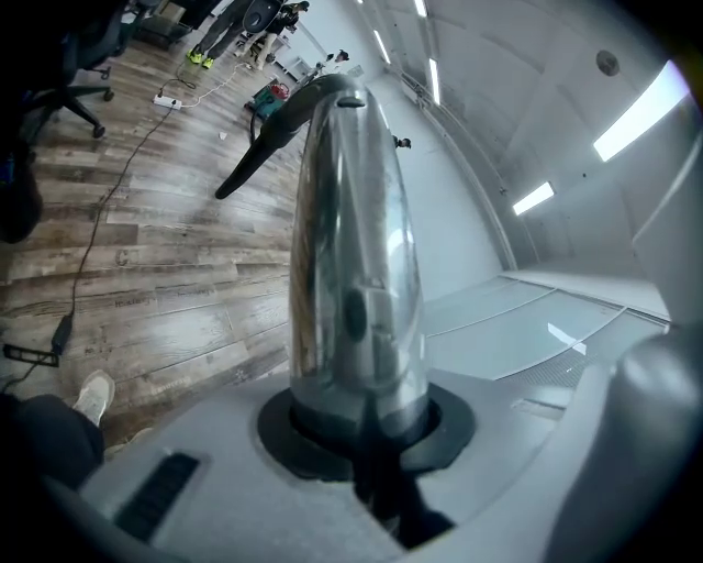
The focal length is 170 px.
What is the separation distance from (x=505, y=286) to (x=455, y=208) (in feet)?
7.67

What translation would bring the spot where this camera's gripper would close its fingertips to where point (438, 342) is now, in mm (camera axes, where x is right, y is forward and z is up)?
(974, 1700, -716)

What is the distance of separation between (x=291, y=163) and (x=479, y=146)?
3.82 meters

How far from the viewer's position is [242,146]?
1.03 m

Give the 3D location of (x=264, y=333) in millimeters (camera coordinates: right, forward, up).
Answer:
(-491, 800, -295)

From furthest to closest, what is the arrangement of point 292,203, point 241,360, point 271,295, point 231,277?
point 292,203 → point 271,295 → point 231,277 → point 241,360

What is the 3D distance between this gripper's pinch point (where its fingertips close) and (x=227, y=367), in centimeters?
80.7

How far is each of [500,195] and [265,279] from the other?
4.95 m

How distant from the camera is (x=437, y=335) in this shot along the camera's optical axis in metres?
1.99

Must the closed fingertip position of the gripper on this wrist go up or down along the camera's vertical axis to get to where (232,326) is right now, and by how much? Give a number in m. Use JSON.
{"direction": "down", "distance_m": 0.172}

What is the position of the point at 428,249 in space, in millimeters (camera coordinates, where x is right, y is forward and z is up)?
(1872, 4099, 756)

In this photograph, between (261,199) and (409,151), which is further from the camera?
(409,151)

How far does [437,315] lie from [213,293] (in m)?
3.06

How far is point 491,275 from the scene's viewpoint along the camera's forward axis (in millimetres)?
3512

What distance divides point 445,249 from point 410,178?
7.065ft

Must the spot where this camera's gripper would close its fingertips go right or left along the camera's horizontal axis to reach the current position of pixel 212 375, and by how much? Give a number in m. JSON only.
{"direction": "left", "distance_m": 0.599}

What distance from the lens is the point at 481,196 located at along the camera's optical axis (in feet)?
10.43

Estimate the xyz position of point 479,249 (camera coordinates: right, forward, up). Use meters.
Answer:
(3.062, 3.597, 0.728)

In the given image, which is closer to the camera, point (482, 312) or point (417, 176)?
point (482, 312)

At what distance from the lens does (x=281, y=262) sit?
109.8cm

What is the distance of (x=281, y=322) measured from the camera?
0.93 meters

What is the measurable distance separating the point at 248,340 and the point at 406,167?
16.961ft

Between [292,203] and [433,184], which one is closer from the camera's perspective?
[292,203]

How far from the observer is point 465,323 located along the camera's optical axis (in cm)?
194.2

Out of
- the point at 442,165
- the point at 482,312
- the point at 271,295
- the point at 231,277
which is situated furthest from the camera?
the point at 442,165

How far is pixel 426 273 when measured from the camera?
4164 millimetres

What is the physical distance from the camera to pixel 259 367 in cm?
70.0
